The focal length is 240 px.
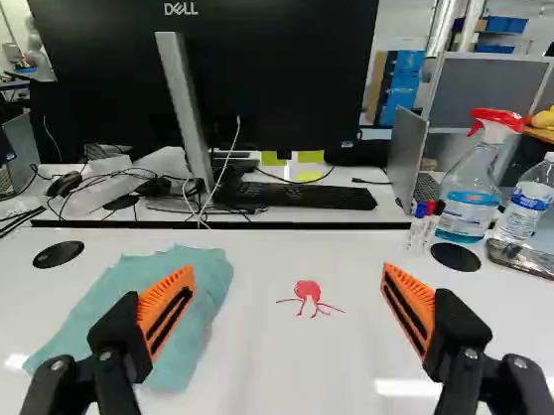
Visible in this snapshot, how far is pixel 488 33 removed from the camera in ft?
17.157

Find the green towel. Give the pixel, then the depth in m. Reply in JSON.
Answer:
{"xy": [197, 331], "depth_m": 0.323}

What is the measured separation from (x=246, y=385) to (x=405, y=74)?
5.954 m

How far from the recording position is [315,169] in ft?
2.949

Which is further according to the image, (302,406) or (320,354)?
(320,354)

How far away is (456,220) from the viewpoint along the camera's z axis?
0.490m

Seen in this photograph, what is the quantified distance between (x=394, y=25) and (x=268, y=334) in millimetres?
6913

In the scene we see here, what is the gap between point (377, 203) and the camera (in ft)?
2.040

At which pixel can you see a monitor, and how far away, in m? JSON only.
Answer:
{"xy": [267, 61], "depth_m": 0.539}

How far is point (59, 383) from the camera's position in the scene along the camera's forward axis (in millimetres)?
92

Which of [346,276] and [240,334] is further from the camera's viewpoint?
[346,276]

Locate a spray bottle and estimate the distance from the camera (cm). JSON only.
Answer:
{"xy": [467, 200], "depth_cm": 46.6}

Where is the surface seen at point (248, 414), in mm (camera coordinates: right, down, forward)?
(-32, 232, 253)

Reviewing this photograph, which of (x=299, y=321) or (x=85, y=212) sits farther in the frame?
(x=85, y=212)

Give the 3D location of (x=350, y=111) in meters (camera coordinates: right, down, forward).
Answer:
(0.187, -0.241, 0.604)

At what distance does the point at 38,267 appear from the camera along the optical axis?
469mm

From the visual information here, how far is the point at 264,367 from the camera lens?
0.971 ft

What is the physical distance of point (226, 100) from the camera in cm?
58.1

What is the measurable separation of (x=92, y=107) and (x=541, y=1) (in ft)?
27.124

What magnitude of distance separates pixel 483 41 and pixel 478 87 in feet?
18.423
